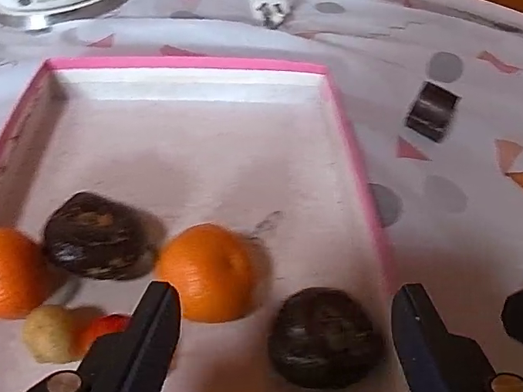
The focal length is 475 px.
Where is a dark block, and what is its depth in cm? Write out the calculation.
Pixel: (433, 111)
Edges: (421, 136), (445, 88)
Apparent size = √((445 - 421)² + (136 - 88)²) = 54 px
Actual size ≈ 3.6 cm
Distance from the camera = focal length × actual size / apparent size = 475 × 3.6 / 54 = 31.7 cm
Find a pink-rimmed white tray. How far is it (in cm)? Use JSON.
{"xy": [298, 175], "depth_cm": 26.5}
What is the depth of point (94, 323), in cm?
16.2
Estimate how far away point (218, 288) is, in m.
0.172
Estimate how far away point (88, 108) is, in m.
0.287
